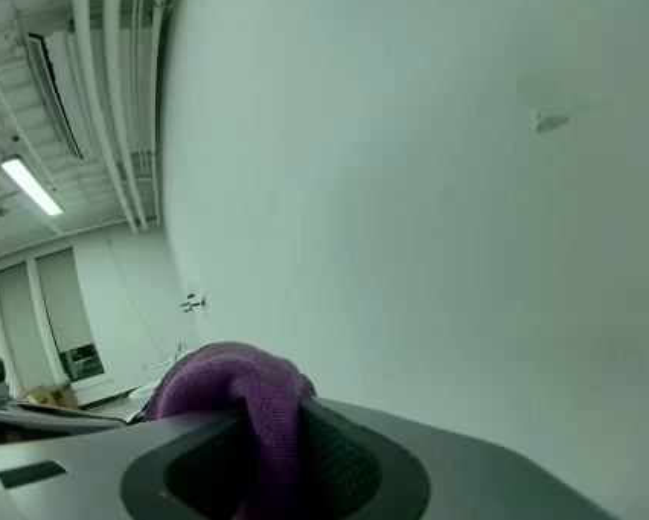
### Which object lies further away from the lens, the spot at (398, 395) or the spot at (287, 156)?
A: the spot at (287, 156)
B: the spot at (398, 395)
A

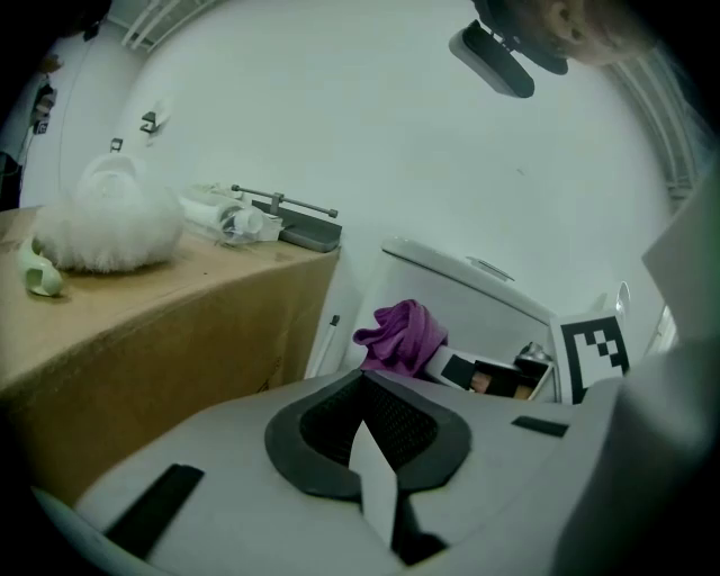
### Which object lies further away from the lens, the spot at (257, 284) or the spot at (273, 174)?
A: the spot at (273, 174)
B: the spot at (257, 284)
A

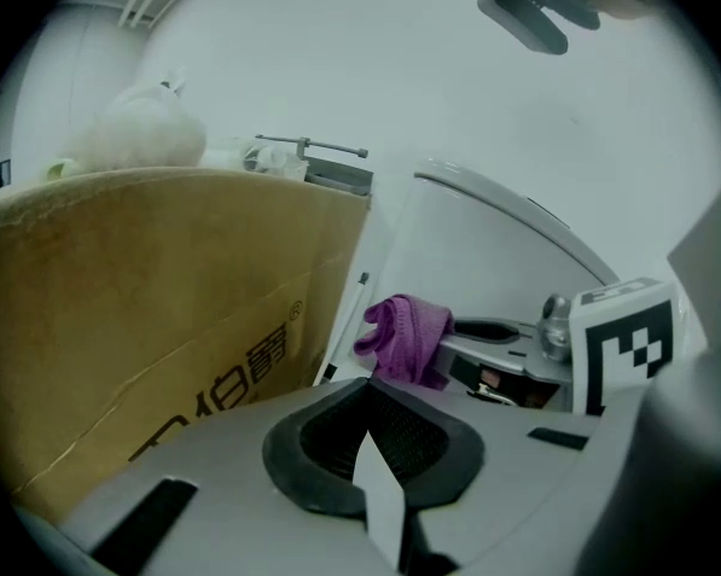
### Which object lies further away from the lens, the spot at (418, 325) or the spot at (387, 240)?
A: the spot at (418, 325)
B: the spot at (387, 240)
B

